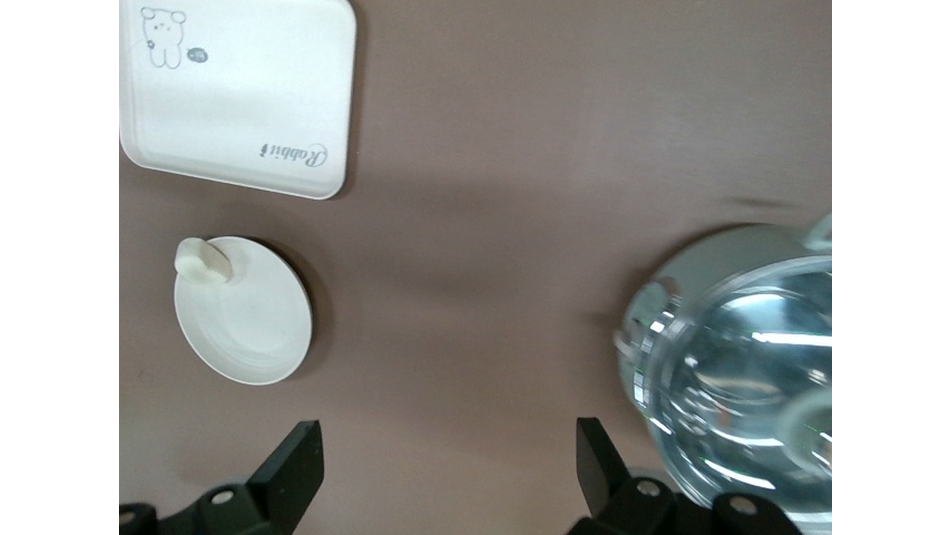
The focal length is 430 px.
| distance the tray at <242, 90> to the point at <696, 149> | 502 mm |
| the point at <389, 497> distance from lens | 591 mm |
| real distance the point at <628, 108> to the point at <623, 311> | 208 mm |
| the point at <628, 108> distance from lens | 419 mm |
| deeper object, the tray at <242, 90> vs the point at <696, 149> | the tray at <242, 90> |
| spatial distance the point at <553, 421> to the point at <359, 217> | 333 mm |
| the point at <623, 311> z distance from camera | 465 mm |
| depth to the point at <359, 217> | 506 mm |
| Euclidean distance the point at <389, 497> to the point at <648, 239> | 479 mm |
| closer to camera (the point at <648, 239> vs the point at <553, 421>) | the point at <648, 239> |
